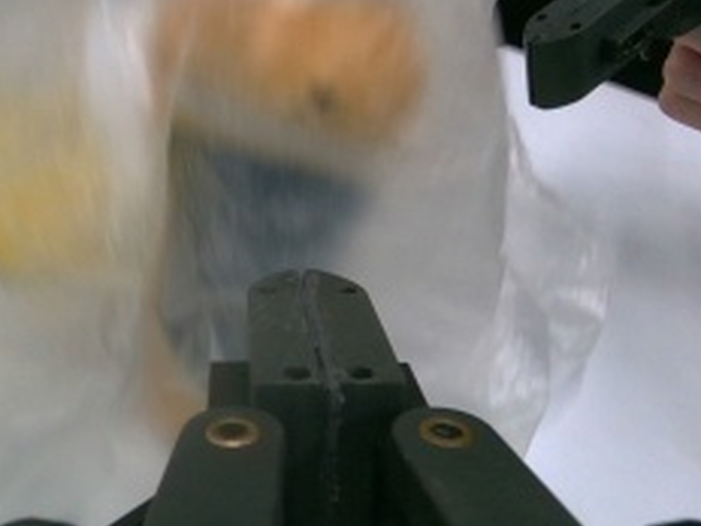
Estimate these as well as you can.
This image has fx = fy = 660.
Query: Distance of the spot at pixel <497, 500> from the lens (mm)?
Result: Approx. 63 mm.
Query: Distance of the spot at pixel <545, 391> from the lens (mm)?
Result: Approx. 270 mm.
Query: Distance of the spot at pixel <599, 61> from the lens (mm)?
Result: Approx. 201 mm.
Query: Distance of the spot at pixel <578, 185> from the lens (mm)?
Result: Approx. 402 mm.
Query: Distance of the spot at pixel <557, 448> from the lens (mm)?
Result: Approx. 250 mm.
Query: Distance of the spot at pixel <300, 288> from the lens (mm)?
Result: Approx. 117 mm.
Query: What depth does the camera see the spot at pixel <693, 397> at (mm)?
Result: Approx. 292 mm.
Query: In three-dimensional space, how far apart are the spot at pixel <578, 185> and the spot at pixel <545, 391> (mm)?
Result: Approx. 170 mm.
